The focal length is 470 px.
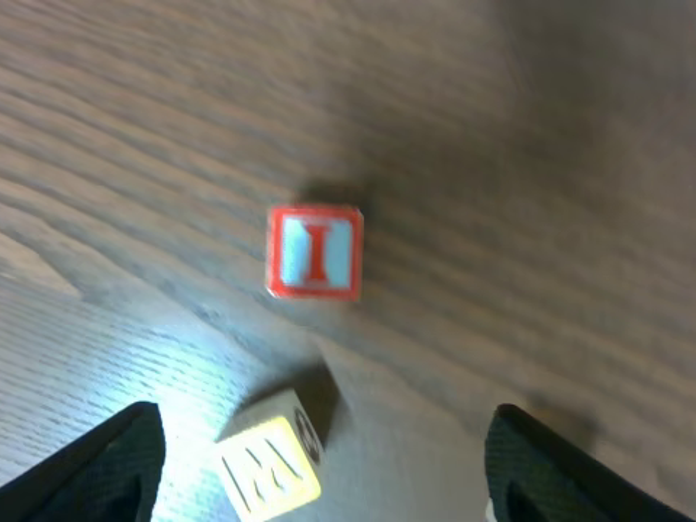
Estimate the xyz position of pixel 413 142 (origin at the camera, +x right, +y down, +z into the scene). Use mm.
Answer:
(26, -47, 189)

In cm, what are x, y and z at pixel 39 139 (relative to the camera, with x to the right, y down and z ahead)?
(-12.6, -5.0, 18.4)

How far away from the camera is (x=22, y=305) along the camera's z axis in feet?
0.608

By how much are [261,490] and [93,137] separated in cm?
15.1

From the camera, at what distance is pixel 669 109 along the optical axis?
7.52 inches

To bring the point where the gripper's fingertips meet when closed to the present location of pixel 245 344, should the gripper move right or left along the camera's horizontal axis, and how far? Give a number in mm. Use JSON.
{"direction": "left", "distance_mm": 35}

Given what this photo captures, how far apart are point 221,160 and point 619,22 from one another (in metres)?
0.166

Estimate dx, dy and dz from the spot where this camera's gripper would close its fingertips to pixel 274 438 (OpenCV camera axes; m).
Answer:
(-0.019, 0.027, 0.064)

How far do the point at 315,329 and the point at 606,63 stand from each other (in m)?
0.156

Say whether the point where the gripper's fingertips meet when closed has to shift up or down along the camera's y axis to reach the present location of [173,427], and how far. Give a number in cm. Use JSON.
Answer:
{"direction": "down", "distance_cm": 3.4}

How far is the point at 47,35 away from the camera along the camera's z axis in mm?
183

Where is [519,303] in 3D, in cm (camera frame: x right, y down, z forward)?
(6.8, 1.7, 19.1)

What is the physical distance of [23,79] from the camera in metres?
0.183

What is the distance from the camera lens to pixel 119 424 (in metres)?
0.078

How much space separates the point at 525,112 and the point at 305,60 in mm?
90

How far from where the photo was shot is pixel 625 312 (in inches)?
7.57

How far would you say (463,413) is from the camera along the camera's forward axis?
0.628 ft

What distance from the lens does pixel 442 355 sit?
0.191 meters

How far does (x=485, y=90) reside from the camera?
18.9 centimetres

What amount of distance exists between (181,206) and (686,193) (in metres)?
0.201

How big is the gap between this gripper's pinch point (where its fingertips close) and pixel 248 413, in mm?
95

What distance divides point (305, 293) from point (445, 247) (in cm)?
6.4
